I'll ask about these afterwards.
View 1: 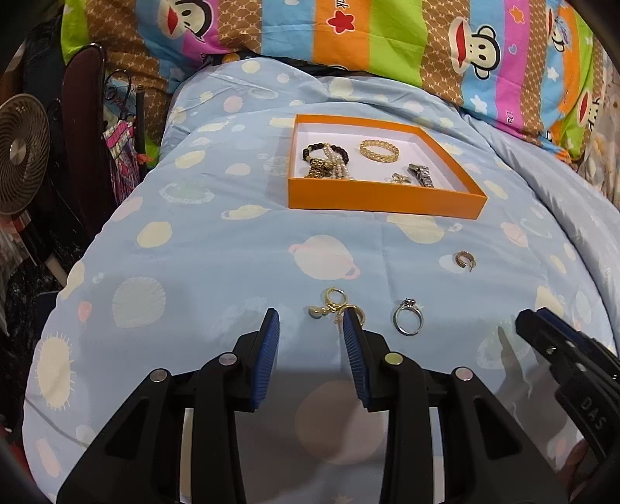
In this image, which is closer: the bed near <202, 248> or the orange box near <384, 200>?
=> bed
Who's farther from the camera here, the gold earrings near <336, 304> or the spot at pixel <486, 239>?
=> spot at pixel <486, 239>
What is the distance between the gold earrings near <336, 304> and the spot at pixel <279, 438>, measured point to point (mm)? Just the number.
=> 87
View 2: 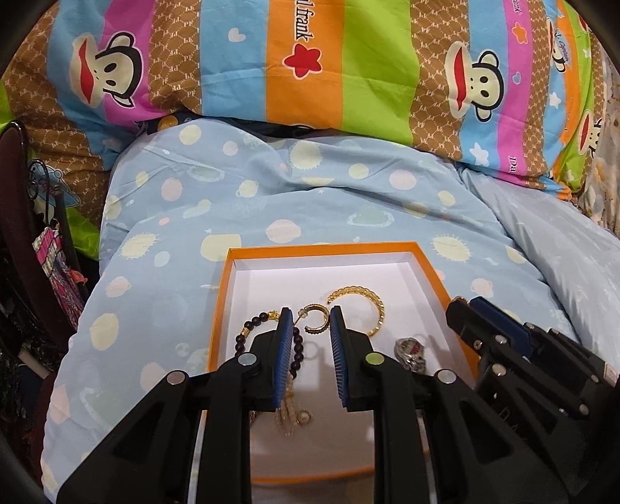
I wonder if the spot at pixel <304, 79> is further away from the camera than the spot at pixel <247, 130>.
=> no
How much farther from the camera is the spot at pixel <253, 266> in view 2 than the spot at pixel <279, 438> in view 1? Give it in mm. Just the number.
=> 156
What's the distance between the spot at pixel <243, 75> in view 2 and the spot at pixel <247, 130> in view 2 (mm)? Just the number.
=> 114
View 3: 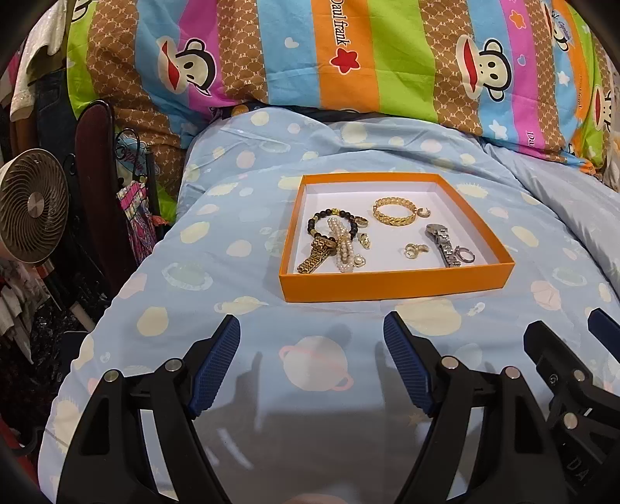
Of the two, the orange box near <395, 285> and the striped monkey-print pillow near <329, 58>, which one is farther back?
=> striped monkey-print pillow
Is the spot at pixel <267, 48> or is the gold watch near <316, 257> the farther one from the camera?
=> spot at pixel <267, 48>
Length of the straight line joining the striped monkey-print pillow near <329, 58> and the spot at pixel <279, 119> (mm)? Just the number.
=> 195
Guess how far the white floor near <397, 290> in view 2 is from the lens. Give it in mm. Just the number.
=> 237
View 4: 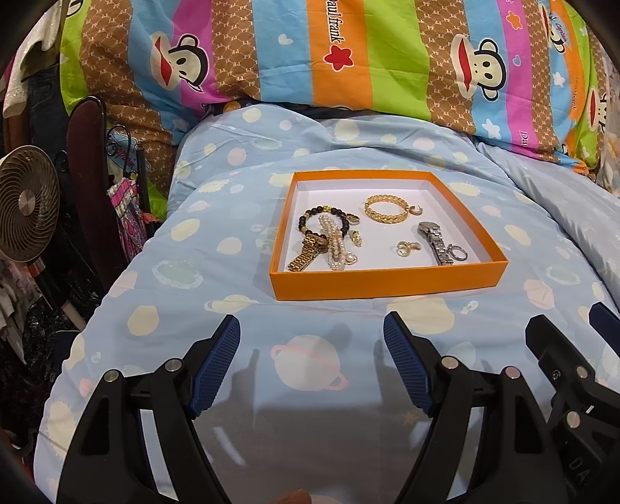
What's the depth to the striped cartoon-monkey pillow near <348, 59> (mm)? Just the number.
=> 402
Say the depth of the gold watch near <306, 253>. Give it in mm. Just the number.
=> 222
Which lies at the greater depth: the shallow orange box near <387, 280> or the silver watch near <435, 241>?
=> silver watch
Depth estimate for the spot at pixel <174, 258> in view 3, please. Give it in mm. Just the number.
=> 252
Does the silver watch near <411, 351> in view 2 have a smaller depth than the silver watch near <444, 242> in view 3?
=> yes
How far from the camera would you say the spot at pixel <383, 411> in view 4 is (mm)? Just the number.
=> 112
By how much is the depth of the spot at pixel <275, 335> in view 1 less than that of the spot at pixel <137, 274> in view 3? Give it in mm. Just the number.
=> 129
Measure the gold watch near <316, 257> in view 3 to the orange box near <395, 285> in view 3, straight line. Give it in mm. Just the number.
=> 82
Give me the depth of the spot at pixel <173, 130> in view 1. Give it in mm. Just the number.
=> 435
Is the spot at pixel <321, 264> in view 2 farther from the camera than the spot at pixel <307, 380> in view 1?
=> yes
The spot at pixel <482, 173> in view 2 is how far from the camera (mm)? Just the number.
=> 465
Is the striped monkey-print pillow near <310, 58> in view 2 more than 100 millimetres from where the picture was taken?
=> yes
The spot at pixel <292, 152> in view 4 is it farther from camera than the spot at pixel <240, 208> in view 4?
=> yes
